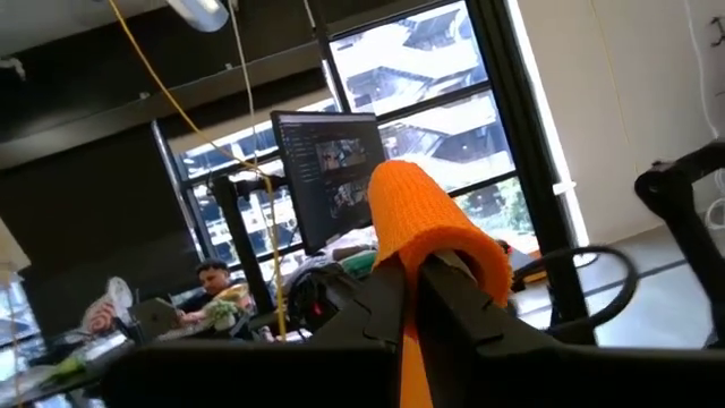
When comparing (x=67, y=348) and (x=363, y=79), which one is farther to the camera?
(x=363, y=79)

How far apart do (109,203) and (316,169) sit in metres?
3.125

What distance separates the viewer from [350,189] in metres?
1.171

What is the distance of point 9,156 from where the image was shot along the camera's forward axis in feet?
10.259

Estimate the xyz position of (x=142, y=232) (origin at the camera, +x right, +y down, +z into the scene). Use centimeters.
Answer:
(-202.4, 22.6, 329.1)

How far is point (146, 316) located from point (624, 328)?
2.772m

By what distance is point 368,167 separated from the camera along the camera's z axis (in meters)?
1.312

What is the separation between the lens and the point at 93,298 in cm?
324.6

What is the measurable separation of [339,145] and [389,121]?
239.7 cm

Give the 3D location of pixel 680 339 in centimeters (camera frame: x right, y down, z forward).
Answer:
(162.6, 68.0, 187.4)

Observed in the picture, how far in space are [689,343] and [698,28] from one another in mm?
2790

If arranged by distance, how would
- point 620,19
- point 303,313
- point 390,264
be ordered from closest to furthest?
point 390,264 → point 303,313 → point 620,19

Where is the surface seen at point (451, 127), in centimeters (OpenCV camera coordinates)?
(80.9, -76.0, 346.1)

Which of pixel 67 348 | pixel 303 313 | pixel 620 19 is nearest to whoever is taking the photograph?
pixel 303 313

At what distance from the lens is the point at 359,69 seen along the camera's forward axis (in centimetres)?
336.4

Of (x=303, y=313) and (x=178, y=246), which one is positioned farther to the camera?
(x=178, y=246)

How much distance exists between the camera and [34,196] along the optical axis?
319.6 cm

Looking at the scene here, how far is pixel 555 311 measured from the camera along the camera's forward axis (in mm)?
577

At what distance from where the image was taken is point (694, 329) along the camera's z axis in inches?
75.41

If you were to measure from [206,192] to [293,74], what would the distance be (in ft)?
4.446

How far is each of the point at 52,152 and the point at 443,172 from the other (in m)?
3.497

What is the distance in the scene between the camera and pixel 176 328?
6.629 feet
